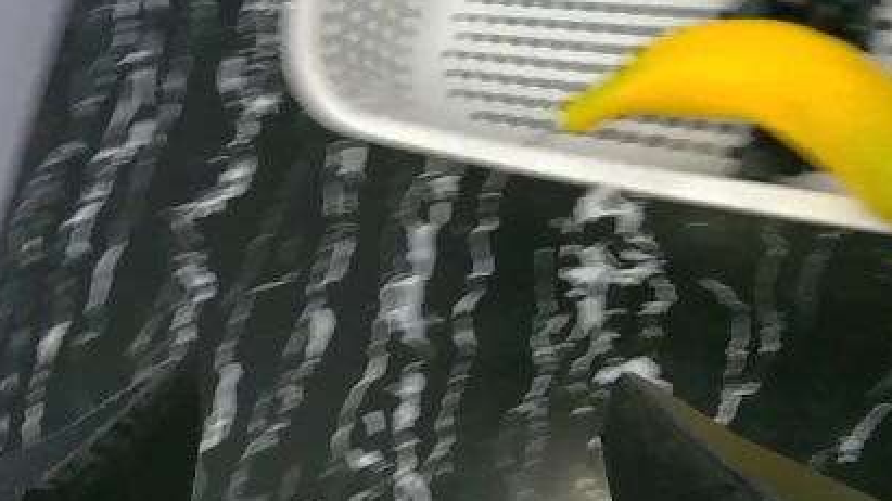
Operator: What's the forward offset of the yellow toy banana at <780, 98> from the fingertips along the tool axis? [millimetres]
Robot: That'd be 156 millimetres.
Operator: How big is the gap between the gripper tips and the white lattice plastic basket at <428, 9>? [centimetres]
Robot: 36.1 centimetres, roughly.
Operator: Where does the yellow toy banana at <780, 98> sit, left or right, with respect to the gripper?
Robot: Right, I think.
